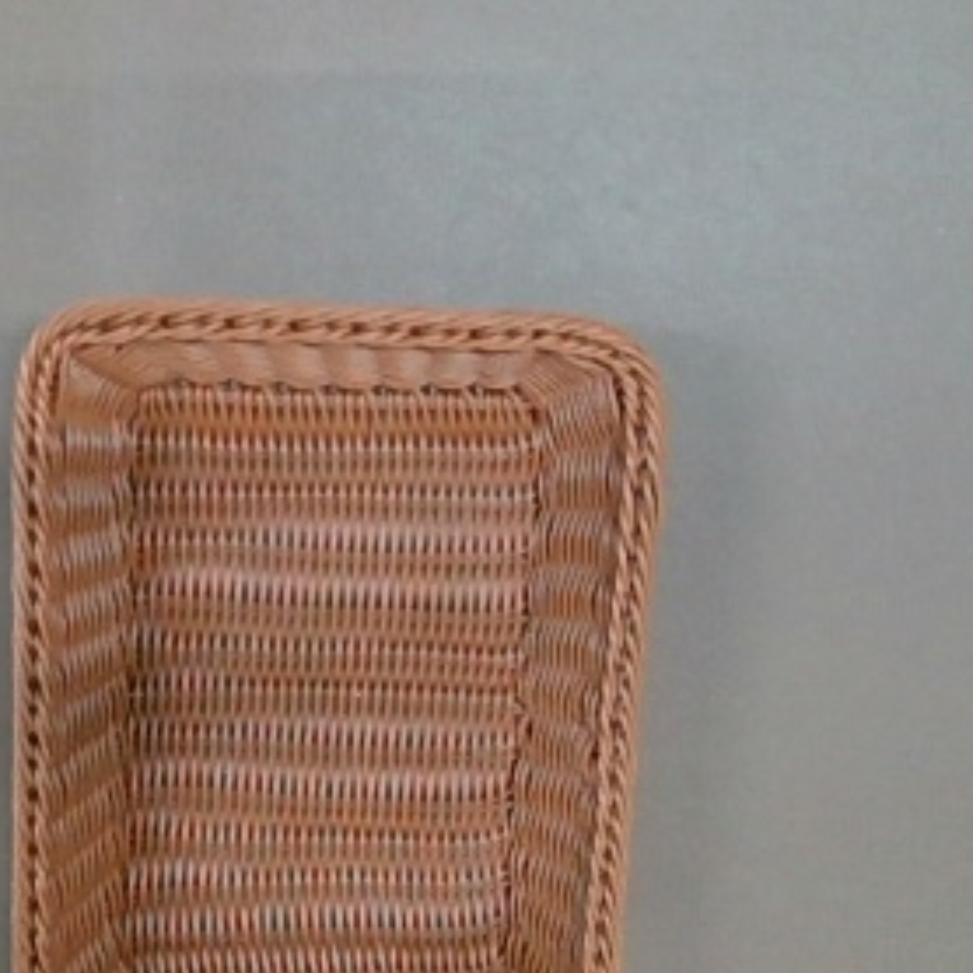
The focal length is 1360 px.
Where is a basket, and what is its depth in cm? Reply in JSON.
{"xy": [330, 712], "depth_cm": 58.9}
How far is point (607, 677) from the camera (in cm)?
53.4
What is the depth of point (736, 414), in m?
0.57
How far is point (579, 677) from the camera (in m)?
0.55
